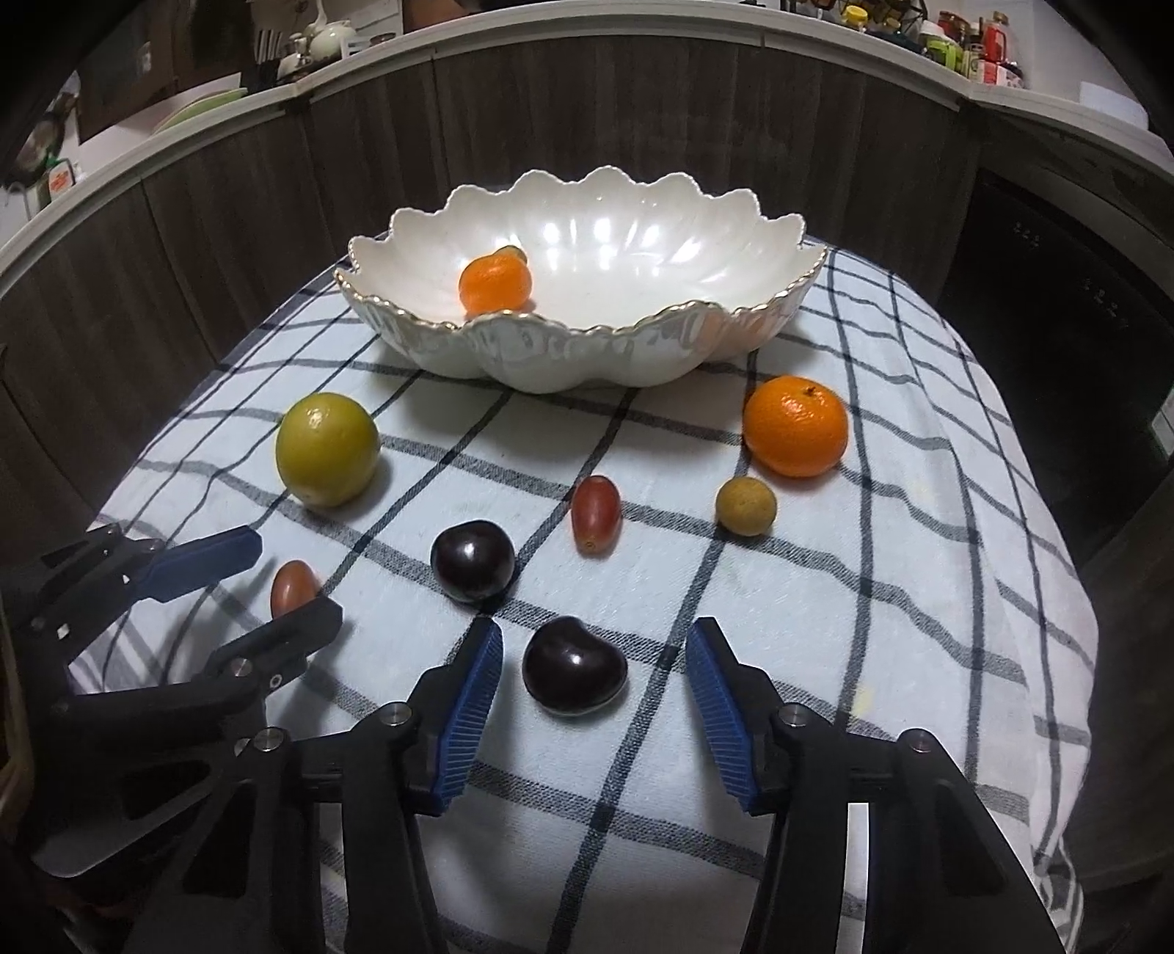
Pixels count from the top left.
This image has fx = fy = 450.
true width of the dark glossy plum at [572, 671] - 1.1 inches
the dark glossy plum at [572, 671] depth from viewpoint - 4.5 inches
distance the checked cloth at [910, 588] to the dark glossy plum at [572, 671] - 5.1 inches
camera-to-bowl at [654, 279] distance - 11.3 inches
